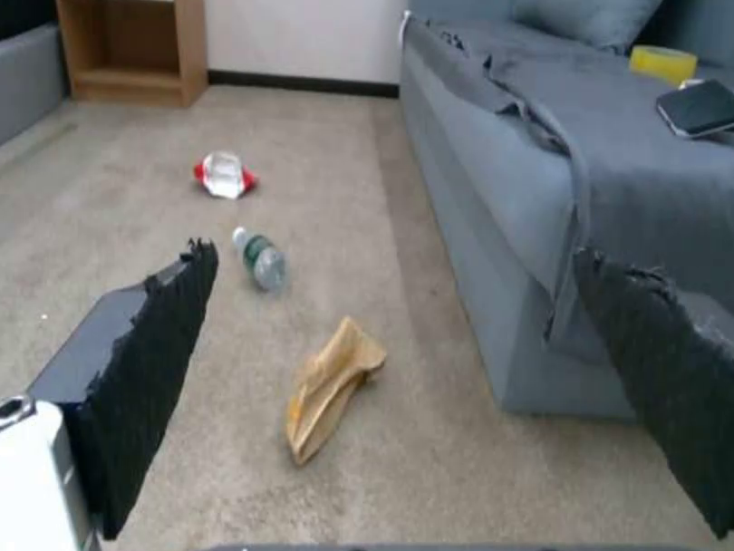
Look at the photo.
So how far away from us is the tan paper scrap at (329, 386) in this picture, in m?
Estimated at 0.610 m.
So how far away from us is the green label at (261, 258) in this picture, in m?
Estimated at 0.802 m.
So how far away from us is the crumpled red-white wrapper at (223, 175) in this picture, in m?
Estimated at 1.106 m.
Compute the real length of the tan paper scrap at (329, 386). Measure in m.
I'd guess 0.179 m.
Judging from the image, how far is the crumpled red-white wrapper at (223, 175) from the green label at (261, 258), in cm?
Around 38.1 cm.
